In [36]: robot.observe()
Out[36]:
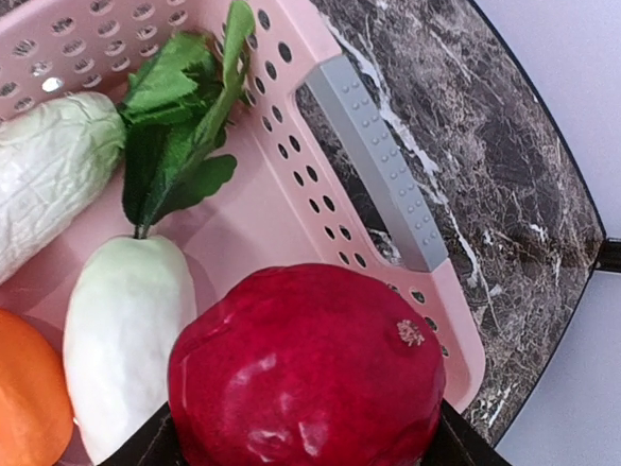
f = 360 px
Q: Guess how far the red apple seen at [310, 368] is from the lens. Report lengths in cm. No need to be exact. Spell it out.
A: Six centimetres.
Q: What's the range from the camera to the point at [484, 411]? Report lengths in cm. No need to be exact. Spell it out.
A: Twenty-six centimetres.
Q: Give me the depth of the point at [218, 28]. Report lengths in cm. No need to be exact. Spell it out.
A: Thirteen centimetres.
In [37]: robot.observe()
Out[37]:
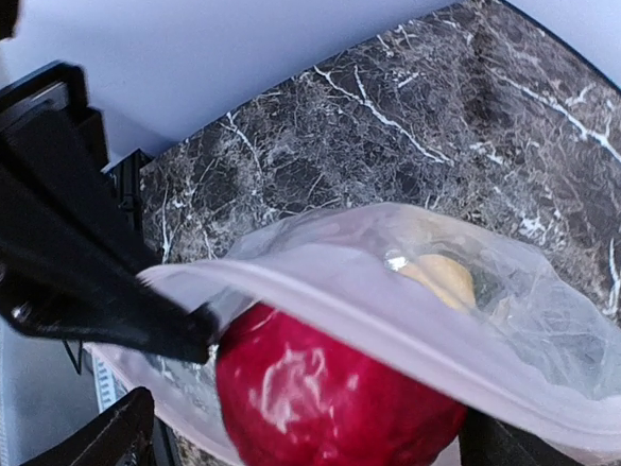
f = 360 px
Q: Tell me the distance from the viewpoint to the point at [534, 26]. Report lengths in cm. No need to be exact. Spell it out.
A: Forty-three centimetres.
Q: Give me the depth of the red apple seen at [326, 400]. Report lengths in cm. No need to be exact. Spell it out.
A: Seven centimetres.
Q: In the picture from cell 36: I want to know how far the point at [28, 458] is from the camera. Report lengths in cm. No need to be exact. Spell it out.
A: Nine centimetres.
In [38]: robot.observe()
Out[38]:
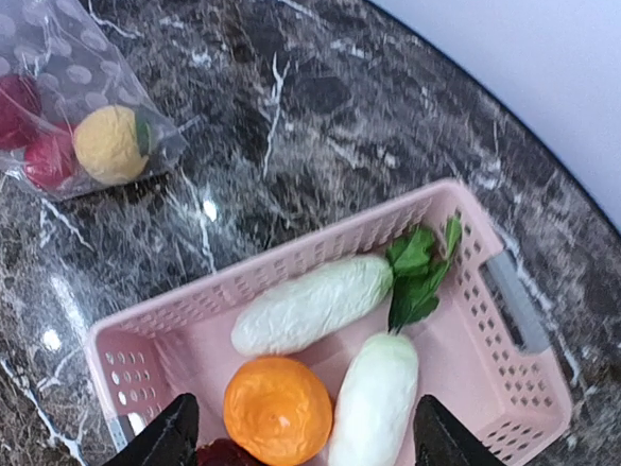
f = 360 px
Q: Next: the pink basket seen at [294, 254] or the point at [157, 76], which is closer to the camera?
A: The pink basket seen at [294, 254].
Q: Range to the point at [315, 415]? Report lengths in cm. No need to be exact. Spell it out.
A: Twenty-two centimetres.
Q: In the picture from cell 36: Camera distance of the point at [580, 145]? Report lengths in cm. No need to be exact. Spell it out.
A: Thirty centimetres.
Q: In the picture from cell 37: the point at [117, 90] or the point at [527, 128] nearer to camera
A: The point at [527, 128].
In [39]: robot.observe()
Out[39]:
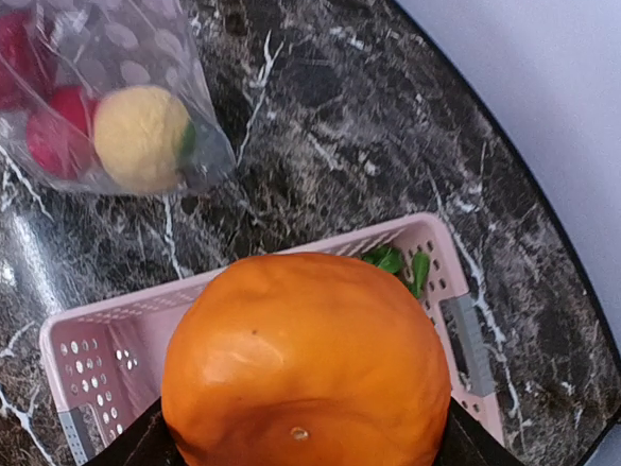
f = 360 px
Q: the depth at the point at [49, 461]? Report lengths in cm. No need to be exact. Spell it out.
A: Twenty-three centimetres.
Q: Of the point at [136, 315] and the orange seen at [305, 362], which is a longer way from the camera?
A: The point at [136, 315].
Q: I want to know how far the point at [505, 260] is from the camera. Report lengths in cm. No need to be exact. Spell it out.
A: Thirty-four centimetres.
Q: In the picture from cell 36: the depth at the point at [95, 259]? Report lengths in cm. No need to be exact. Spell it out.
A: Thirteen centimetres.
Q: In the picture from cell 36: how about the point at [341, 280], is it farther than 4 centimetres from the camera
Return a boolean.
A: True
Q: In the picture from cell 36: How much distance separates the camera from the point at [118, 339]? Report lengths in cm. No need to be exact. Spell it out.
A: Twelve centimetres.
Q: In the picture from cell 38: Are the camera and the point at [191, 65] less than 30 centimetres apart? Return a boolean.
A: False
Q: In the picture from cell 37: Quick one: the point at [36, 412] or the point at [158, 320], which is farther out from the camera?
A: The point at [36, 412].
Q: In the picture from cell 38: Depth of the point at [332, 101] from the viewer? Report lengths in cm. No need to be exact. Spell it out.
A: Thirty-eight centimetres.
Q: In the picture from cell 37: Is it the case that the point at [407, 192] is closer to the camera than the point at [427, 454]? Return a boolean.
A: False
